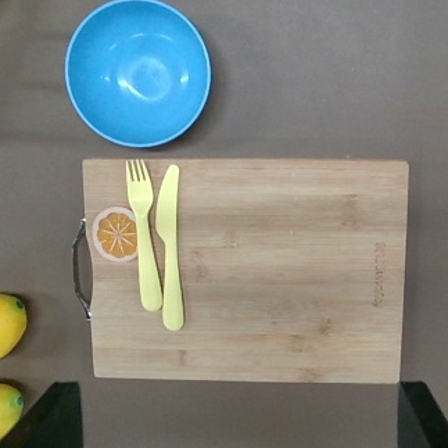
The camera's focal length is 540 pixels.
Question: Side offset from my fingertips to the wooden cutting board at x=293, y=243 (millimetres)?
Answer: Right by 28 mm.

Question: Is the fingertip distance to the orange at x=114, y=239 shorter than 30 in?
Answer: Yes.

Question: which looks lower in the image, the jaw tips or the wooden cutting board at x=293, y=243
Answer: The jaw tips.

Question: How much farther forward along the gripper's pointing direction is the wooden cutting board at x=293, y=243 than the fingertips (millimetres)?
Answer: 379 mm.

